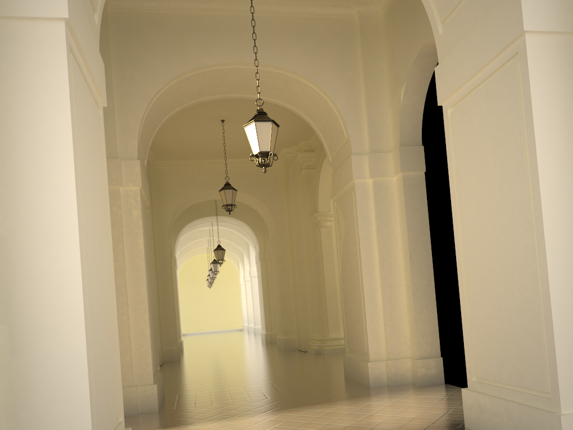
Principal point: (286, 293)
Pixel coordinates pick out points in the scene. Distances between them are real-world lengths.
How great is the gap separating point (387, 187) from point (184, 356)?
11.6 m

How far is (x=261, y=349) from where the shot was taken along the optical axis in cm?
1814

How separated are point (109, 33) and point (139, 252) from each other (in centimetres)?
356

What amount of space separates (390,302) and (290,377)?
2.97m

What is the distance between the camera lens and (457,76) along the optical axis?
505 centimetres

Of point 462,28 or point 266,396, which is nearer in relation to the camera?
point 462,28

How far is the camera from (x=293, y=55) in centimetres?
840

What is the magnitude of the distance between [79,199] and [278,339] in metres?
14.3

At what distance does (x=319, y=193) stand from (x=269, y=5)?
6.89 metres

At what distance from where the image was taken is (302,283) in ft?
52.3

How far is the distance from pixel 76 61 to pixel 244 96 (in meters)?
6.16

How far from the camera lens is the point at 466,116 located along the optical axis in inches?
197

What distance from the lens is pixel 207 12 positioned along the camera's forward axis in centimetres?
815

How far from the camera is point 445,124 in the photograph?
213 inches

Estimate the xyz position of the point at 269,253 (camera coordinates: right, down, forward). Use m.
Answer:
(-0.72, -1.70, 21.23)

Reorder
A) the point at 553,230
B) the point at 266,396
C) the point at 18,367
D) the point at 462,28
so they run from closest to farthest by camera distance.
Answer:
the point at 18,367
the point at 553,230
the point at 462,28
the point at 266,396

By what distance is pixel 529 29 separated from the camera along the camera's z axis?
4.04 metres

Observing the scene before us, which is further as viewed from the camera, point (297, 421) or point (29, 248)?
point (297, 421)

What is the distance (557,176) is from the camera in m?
4.06

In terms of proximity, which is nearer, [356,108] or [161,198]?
[356,108]

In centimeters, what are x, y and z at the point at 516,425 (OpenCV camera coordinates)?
(210, 121, 449)

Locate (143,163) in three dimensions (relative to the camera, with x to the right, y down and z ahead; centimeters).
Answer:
(-255, -231, 875)

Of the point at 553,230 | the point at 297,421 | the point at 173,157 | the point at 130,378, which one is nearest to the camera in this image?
the point at 553,230
